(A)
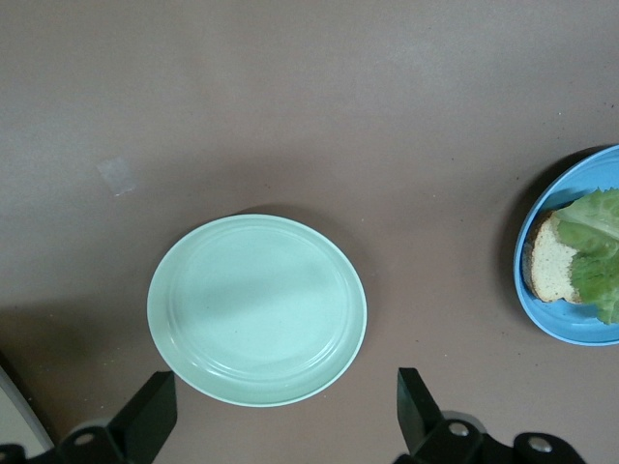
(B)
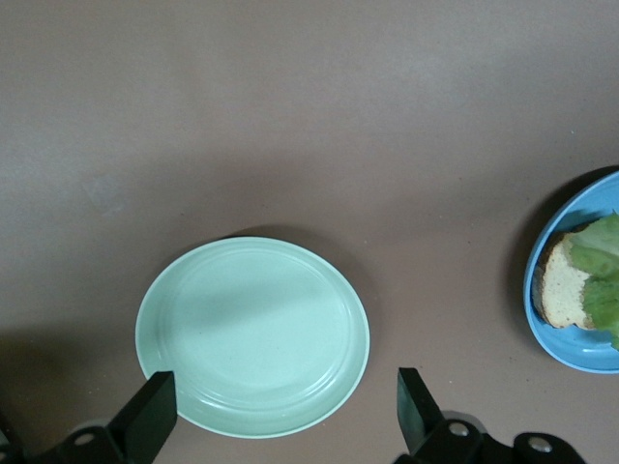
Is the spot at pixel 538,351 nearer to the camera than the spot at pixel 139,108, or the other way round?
spot at pixel 139,108

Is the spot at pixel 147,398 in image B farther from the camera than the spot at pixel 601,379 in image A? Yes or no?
No

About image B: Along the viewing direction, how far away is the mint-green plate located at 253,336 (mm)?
342

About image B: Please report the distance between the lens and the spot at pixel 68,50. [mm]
270

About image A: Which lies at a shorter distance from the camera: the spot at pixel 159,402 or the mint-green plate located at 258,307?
spot at pixel 159,402

